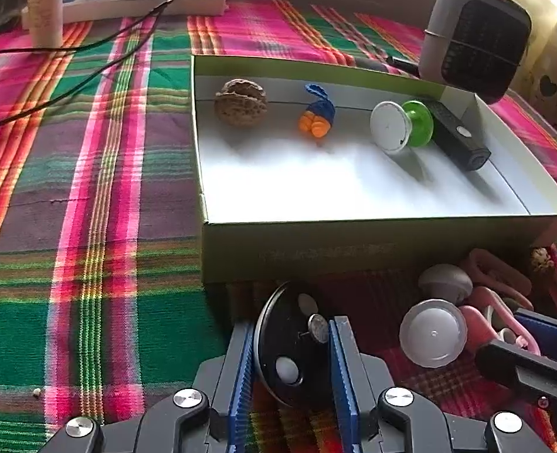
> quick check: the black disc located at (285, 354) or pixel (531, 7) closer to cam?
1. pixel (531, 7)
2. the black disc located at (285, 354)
2
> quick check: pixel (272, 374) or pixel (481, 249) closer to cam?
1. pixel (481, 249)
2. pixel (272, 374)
2
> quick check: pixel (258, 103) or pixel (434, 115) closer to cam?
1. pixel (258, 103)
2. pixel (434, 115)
1
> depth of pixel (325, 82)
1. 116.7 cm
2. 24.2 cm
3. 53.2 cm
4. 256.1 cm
2
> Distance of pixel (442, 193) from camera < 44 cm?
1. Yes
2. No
1
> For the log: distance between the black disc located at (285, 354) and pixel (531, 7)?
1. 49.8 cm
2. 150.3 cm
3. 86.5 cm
3
